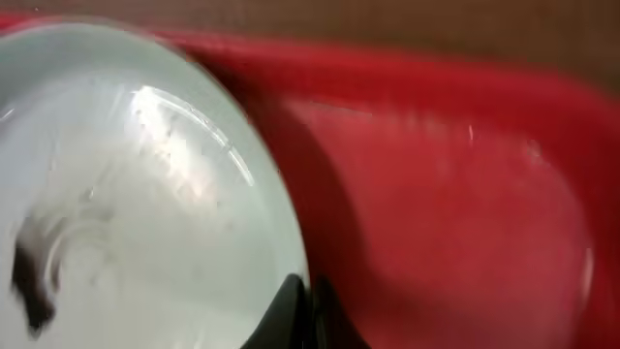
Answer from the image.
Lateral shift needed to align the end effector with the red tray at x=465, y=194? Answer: 0.049 meters right.
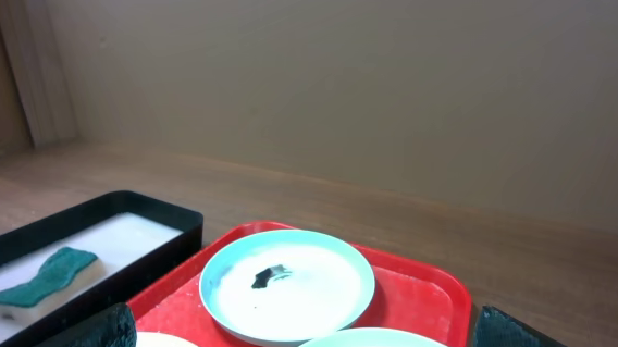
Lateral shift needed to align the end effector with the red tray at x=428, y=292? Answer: 0.134 meters right.
